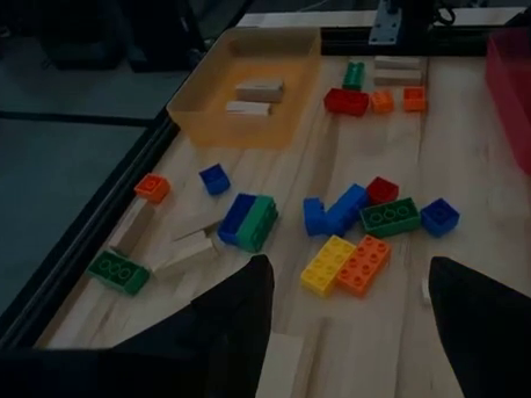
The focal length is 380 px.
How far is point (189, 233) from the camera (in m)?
0.46
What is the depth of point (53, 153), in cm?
202.9
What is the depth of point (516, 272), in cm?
39.3
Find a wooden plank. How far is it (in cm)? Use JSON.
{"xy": [132, 225], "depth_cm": 47.2}
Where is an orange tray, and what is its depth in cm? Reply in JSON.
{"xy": [254, 52], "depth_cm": 72.1}
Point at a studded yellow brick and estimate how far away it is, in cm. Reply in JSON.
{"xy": [321, 270], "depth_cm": 40.0}
